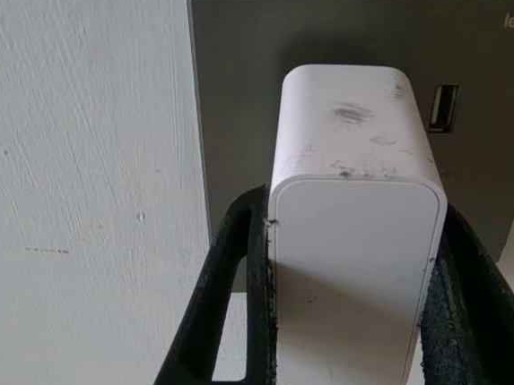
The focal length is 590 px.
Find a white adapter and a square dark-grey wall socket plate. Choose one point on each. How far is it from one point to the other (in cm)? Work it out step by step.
White adapter: at (356, 205), depth ~ 9.6 cm
Square dark-grey wall socket plate: at (475, 38), depth ~ 13.0 cm
Offset in the image plane ~ 5.0 cm
Depth offset = 13.0 - 9.6 = 3.4 cm
Total distance = sqrt(offset in the image plane**2 + depth offset**2) = sqrt(5.0**2 + 3.4**2) = 6.0 cm
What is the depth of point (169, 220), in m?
0.171
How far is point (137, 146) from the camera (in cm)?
15.5
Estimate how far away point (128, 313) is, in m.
0.194
